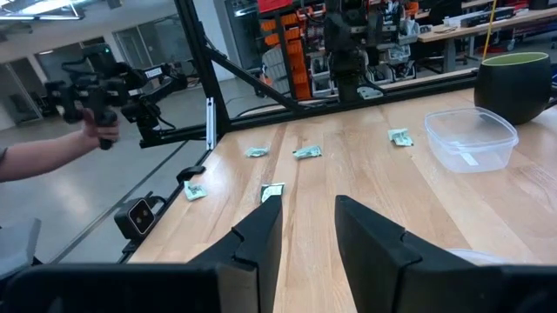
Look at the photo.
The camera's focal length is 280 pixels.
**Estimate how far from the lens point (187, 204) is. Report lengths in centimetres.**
The distance between the lens and point (187, 204) is 48.6 cm.

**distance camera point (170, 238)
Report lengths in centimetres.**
The z-distance from the camera to point (170, 238) is 41.0 cm.

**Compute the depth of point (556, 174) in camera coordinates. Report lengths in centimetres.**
The range from the camera to point (556, 174) is 34.3 cm.

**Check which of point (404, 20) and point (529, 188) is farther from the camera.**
In this photo, of point (404, 20) and point (529, 188), the more distant one is point (404, 20).

